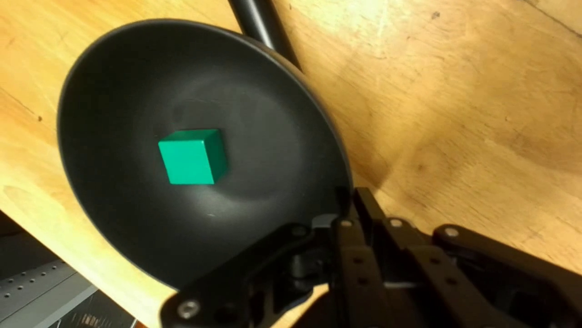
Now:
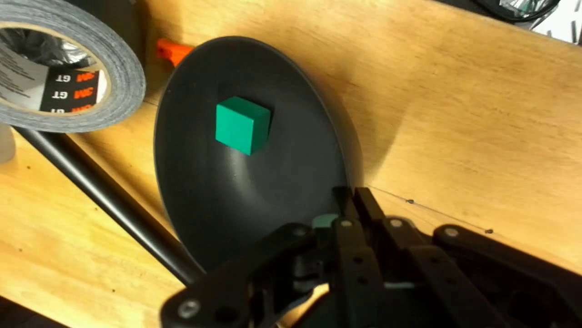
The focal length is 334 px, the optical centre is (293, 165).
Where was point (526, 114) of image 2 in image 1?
out of view
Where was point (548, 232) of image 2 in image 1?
out of view
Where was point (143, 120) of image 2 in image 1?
out of view
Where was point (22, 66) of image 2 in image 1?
out of view
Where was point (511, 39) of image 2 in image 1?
out of view
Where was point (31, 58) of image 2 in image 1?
out of view
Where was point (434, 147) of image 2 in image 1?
out of view
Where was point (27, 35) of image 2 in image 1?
out of view
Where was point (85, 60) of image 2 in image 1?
out of view
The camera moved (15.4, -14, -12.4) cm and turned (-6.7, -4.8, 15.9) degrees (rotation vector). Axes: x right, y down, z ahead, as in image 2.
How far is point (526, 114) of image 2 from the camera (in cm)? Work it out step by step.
In image 1: out of view, so can't triangulate
Depth by eye ≈ 23.7 cm
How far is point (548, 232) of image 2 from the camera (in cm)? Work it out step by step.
In image 1: out of view, so can't triangulate
Depth by eye ≈ 27.6 cm
